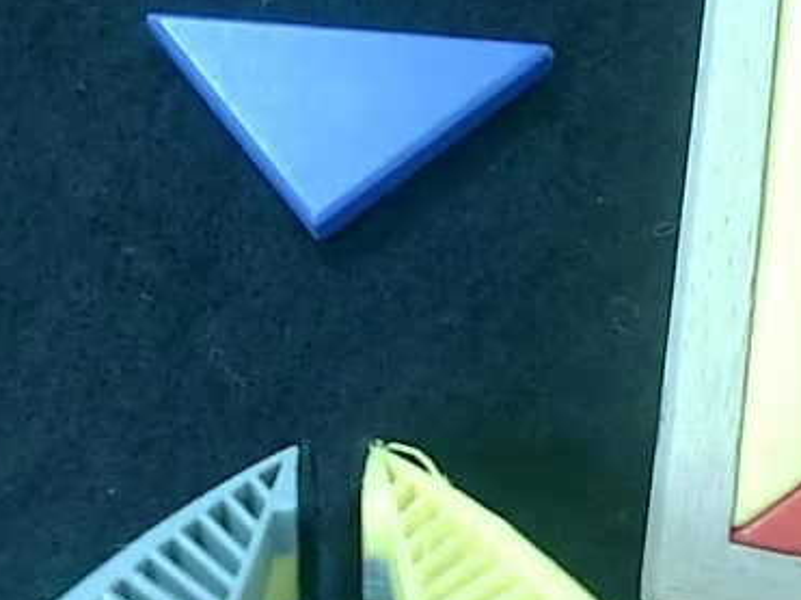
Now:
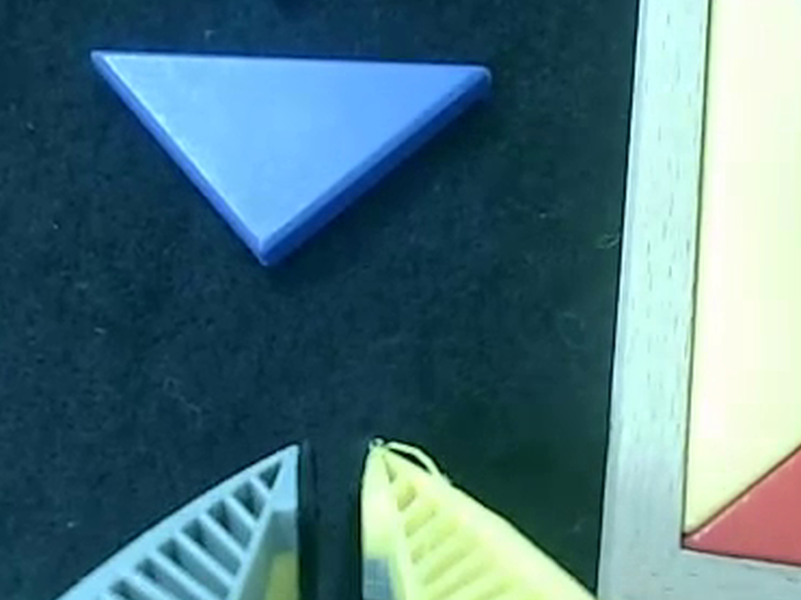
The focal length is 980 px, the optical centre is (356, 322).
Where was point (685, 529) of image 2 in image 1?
[735, 524]
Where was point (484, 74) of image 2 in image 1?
[546, 53]
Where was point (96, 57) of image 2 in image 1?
[152, 20]
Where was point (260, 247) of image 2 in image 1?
[312, 219]
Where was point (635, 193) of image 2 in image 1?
[697, 180]
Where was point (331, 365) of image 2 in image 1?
[379, 343]
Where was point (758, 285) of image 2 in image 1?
out of view
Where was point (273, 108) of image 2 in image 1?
[330, 79]
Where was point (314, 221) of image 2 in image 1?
[368, 195]
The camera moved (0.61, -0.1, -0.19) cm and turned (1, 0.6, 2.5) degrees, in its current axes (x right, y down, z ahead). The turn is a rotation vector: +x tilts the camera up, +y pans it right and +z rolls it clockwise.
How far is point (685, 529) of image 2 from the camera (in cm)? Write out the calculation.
In image 1: (735, 524)
Lens distortion: small
Without the rotation = (735, 524) rotated by (-1, -0.6, -2.5) degrees = (733, 525)
Parallax in x = 733 − 685 = 48 px
Pixels from centre = 733 − 356 = 377 px
Depth = (focal length × move right − pixels from centre × move ahead) / parallax = (980 × 0.61 − 377 × (-0.19)) / 48 = (597.8 − (-71.63)) / 48 = 669.43 / 48 = 13.9 cm
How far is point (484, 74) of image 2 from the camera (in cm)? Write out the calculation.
In image 1: (546, 53)
Lens distortion: small
Without the rotation = (546, 53) rotated by (-1, -0.6, -2.5) degrees = (523, 64)
Parallax in x = 523 − 484 = 39 px
Pixels from centre = 523 − 356 = 167 px
Depth = (focal length × move right − pixels from centre × move ahead) / parallax = (980 × 0.61 − 167 × (-0.19)) / 39 = (597.8 − (-31.73)) / 39 = 629.53 / 39 = 16.1 cm
